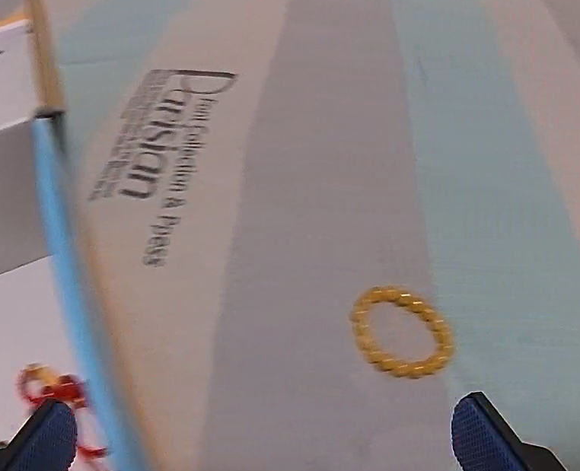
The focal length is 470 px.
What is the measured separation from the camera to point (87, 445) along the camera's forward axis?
23.5 centimetres

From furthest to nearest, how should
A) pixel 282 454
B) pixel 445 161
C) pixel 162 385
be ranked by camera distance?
pixel 445 161 → pixel 162 385 → pixel 282 454

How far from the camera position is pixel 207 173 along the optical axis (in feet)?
1.248

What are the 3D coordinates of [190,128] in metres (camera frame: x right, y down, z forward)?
(-0.091, -0.100, 0.421)

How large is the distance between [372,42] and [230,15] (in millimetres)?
191

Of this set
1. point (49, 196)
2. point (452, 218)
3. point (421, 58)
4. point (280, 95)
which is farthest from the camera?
point (421, 58)

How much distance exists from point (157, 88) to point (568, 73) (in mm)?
538

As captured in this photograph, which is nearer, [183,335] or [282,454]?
[282,454]

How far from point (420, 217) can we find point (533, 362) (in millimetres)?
142

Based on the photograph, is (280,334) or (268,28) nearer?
(280,334)

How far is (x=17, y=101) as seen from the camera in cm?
42.0

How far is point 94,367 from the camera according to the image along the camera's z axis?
15.3 centimetres

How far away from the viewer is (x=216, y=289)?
12.13 inches

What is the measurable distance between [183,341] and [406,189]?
0.217 m

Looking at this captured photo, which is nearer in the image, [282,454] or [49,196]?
[49,196]

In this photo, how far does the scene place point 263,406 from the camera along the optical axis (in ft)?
0.847

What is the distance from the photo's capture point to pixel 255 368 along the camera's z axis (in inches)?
10.77

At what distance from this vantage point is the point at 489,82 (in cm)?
50.2

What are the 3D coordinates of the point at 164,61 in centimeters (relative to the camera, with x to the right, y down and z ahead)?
(-14.2, -20.4, 50.2)

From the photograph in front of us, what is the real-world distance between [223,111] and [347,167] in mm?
135

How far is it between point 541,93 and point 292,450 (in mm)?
503

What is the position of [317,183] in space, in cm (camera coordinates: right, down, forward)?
(2.2, -4.2, 37.8)

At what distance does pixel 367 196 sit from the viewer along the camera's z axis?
1.215ft
